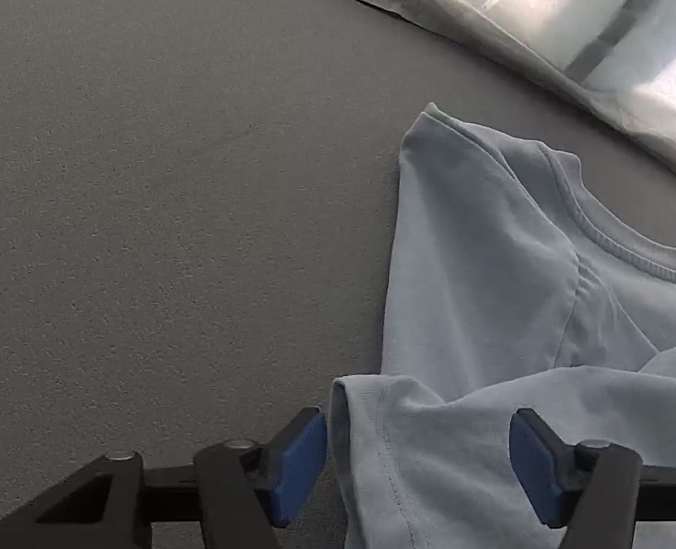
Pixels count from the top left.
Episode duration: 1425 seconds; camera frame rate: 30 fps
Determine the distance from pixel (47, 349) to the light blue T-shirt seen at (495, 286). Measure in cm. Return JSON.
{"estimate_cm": 17.1}
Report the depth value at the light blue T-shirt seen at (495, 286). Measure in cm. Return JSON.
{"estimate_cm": 21.6}
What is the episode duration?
1425 seconds
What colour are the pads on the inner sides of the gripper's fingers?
Dark blue
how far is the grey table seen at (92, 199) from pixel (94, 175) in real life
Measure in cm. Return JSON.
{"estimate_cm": 1.1}
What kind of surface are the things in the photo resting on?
They are resting on a flat, plain grey surface with a slightly textured look.
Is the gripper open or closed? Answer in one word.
Open
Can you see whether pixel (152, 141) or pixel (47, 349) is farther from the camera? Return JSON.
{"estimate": "pixel (152, 141)"}
